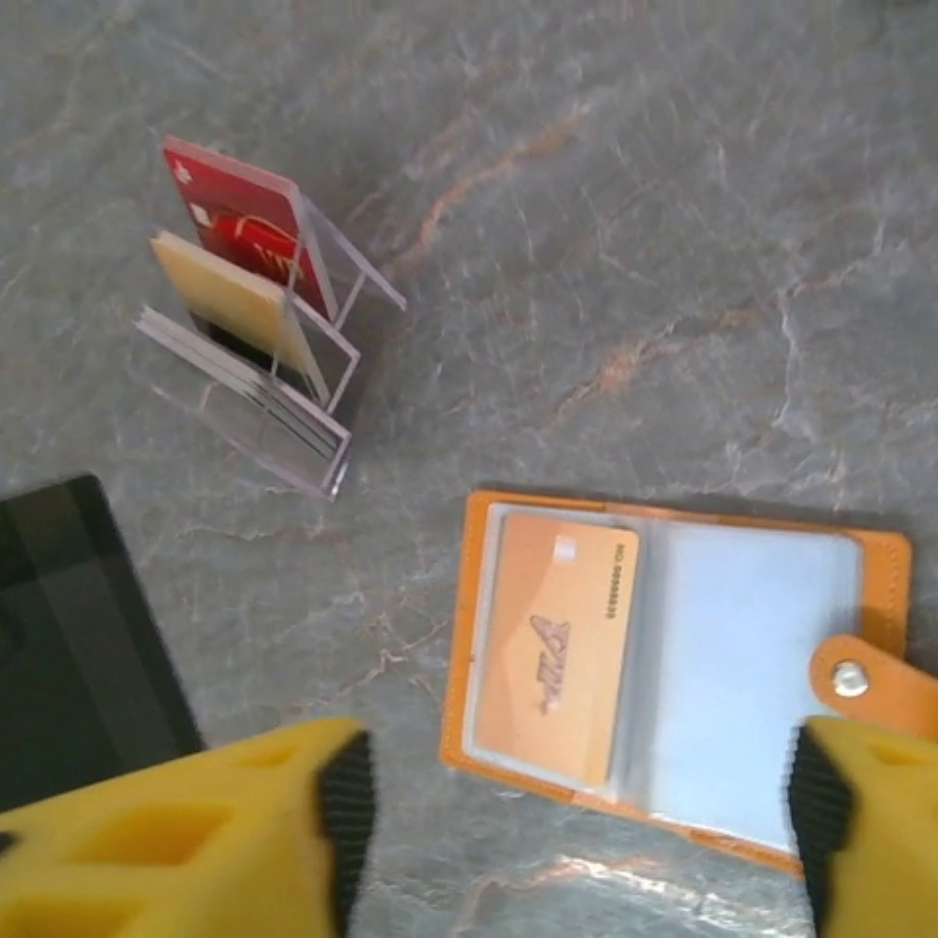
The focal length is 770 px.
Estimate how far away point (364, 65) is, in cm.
35.2
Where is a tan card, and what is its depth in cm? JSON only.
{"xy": [559, 614], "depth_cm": 26.6}
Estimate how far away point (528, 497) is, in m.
0.282
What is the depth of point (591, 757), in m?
0.254
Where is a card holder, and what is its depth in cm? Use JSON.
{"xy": [645, 653], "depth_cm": 25.0}
